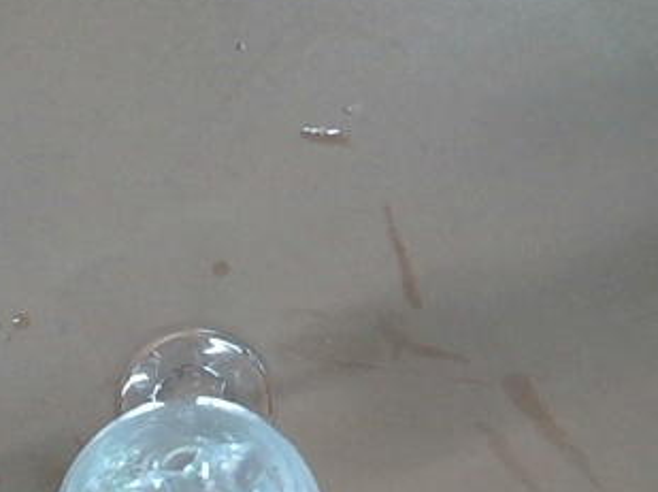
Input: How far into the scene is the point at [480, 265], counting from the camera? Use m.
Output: Approx. 0.38 m
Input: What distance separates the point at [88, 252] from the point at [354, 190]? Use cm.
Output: Approx. 12 cm
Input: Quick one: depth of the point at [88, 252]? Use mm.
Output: Approx. 355 mm
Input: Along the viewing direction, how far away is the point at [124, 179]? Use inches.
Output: Approx. 14 in
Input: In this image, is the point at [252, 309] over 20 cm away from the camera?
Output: Yes
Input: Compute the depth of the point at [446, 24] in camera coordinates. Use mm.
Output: Approx. 370 mm
